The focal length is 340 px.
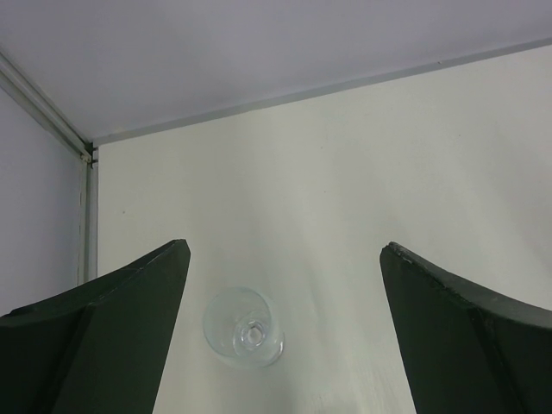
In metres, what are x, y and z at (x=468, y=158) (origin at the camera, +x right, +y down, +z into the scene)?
(0.330, -0.086, 0.586)

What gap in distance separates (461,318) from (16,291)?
540mm

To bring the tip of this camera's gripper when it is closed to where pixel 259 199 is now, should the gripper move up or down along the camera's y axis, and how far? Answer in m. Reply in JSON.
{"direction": "up", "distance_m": 0.032}

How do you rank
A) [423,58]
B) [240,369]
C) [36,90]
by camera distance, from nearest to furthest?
[240,369] → [36,90] → [423,58]

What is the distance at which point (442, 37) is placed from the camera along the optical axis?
2.153ft

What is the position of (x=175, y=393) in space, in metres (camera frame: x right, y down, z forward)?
(-0.142, 0.252, 0.452)

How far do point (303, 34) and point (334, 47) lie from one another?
0.233 ft

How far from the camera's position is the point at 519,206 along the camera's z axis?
0.54 m

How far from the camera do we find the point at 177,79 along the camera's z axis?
0.60 metres

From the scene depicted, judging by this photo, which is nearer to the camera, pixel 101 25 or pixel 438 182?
pixel 101 25

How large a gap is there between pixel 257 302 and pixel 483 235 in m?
0.36

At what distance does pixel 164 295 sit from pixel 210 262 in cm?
42.0

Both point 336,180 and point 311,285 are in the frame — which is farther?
point 336,180

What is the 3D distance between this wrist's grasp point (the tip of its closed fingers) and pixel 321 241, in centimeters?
39.3

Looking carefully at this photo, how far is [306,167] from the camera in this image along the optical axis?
599 mm

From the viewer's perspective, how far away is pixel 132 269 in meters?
0.11

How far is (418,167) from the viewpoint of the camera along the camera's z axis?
22.98 inches

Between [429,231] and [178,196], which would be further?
[178,196]

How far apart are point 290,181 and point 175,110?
0.28 meters

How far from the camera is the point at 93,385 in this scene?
78 mm

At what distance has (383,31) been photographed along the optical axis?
0.61 m

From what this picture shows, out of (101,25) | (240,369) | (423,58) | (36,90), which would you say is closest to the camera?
(240,369)

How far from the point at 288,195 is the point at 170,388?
13.23 inches

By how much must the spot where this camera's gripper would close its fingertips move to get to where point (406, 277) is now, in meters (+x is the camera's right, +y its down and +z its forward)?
(0.043, 0.005, -0.032)

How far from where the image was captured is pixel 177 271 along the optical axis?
13.5 cm

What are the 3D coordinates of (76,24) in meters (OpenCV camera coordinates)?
(-0.297, -0.266, 0.485)

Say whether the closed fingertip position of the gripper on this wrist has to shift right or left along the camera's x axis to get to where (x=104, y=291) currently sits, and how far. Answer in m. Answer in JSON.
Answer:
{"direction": "left", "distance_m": 0.048}
